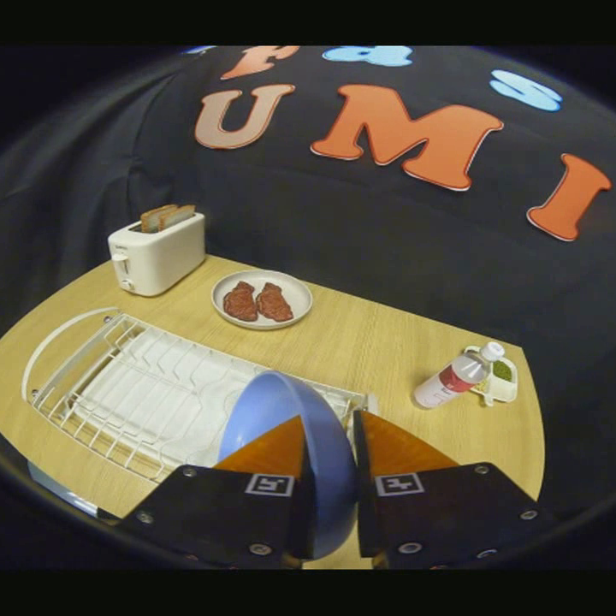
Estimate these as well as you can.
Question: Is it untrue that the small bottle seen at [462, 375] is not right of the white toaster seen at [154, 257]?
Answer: Yes.

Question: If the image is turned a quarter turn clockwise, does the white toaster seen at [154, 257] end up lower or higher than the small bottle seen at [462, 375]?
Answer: Higher.

